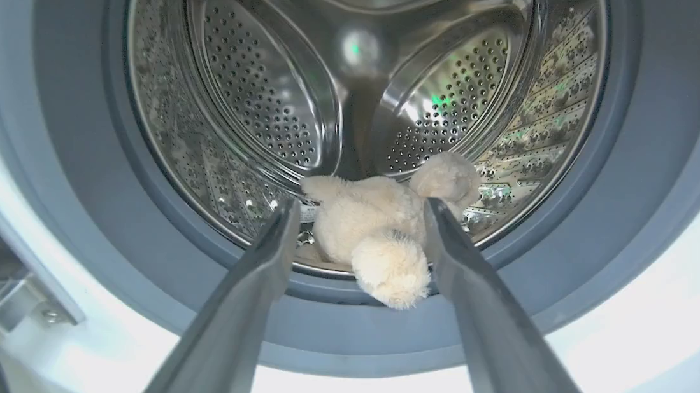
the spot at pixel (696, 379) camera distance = 21.7 cm
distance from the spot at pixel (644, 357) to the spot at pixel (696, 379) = 6.3 cm
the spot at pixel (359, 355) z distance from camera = 22.6 cm
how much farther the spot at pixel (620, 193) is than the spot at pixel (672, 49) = 4.5 cm
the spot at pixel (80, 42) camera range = 15.0 cm
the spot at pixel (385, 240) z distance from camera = 27.6 cm
